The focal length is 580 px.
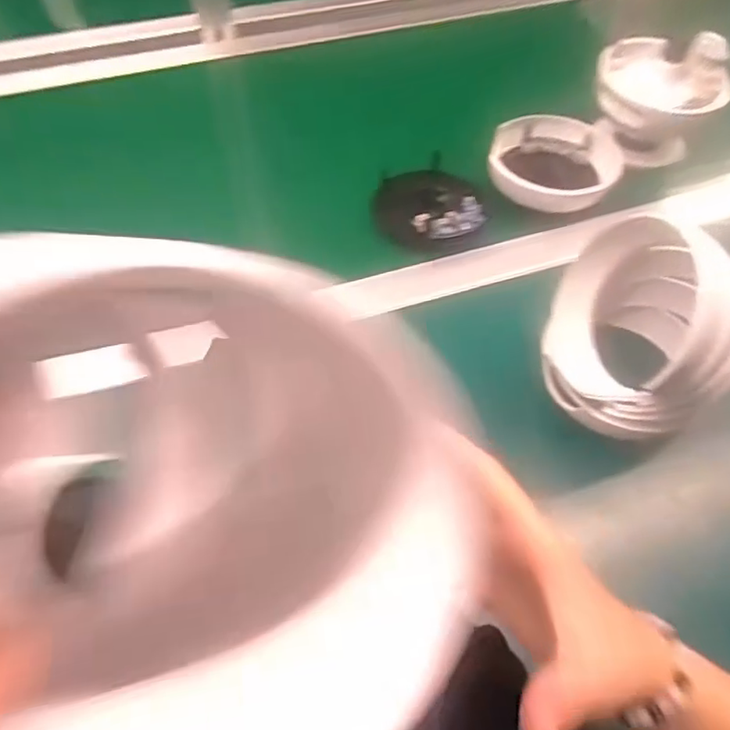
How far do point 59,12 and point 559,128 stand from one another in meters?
0.861

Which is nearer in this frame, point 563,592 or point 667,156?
point 563,592

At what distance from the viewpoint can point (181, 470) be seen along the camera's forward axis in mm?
192

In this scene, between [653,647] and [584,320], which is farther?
[584,320]

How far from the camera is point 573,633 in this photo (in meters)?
0.215

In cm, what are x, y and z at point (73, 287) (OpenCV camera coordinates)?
(-4.1, -1.1, 8.0)

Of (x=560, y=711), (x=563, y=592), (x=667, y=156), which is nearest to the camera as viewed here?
(x=560, y=711)

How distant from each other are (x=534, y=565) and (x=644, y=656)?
5.6 cm

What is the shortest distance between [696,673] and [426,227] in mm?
359

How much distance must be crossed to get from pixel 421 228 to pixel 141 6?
31.75 inches

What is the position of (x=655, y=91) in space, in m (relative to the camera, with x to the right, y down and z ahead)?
(0.279, -0.264, 0.554)

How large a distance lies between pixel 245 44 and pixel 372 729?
0.786m

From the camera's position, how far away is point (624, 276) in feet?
1.354

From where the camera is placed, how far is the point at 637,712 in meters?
0.236

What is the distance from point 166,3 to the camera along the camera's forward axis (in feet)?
3.236

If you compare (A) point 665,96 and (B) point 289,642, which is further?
(A) point 665,96

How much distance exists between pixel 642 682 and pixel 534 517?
72mm

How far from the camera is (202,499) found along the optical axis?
7.46 inches

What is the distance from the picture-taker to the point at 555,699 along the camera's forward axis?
180mm

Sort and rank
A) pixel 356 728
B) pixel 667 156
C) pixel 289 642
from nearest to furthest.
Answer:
pixel 356 728 < pixel 289 642 < pixel 667 156

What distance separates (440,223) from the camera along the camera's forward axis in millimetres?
504

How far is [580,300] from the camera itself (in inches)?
16.21

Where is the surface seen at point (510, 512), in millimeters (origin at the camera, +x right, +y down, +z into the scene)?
(60, 61, 237)
